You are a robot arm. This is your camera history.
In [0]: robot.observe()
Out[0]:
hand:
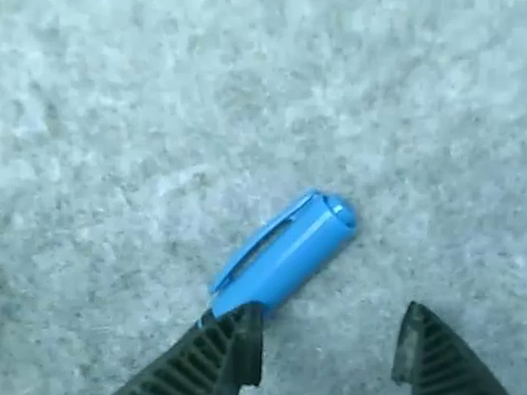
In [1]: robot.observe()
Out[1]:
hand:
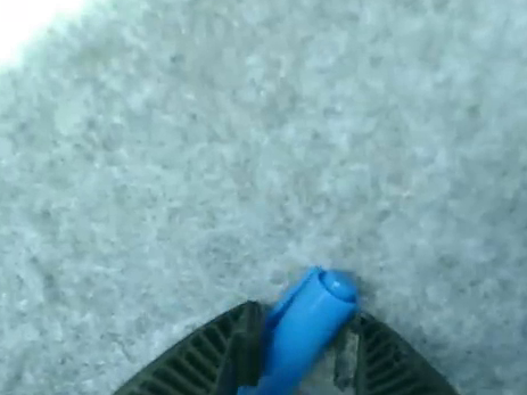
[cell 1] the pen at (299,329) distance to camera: 107 millimetres
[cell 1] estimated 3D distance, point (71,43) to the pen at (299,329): 75 millimetres
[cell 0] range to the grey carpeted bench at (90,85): 117 millimetres
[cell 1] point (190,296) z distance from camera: 122 millimetres
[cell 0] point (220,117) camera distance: 116 millimetres
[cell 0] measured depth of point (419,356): 102 millimetres
